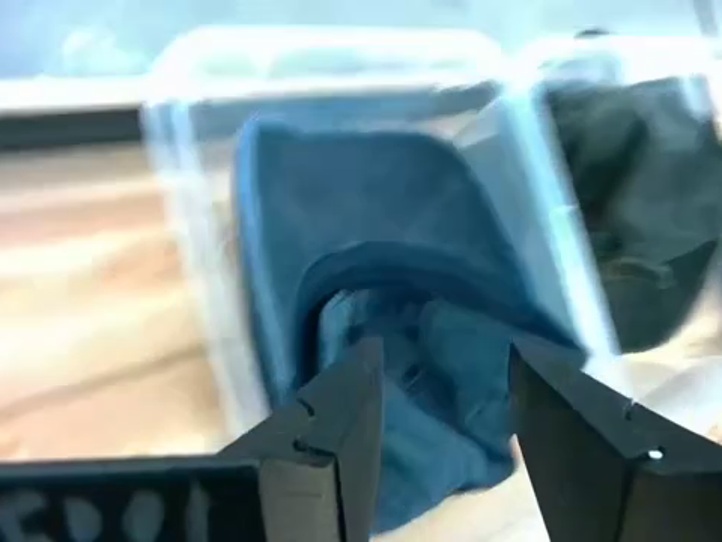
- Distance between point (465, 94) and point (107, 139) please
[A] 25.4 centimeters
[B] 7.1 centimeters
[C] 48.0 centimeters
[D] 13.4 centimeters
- A
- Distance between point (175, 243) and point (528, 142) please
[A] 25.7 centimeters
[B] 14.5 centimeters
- A
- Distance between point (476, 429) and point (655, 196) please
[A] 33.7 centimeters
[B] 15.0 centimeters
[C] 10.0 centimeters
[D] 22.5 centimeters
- D
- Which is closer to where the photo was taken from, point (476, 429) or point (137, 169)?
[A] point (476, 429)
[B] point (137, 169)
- A
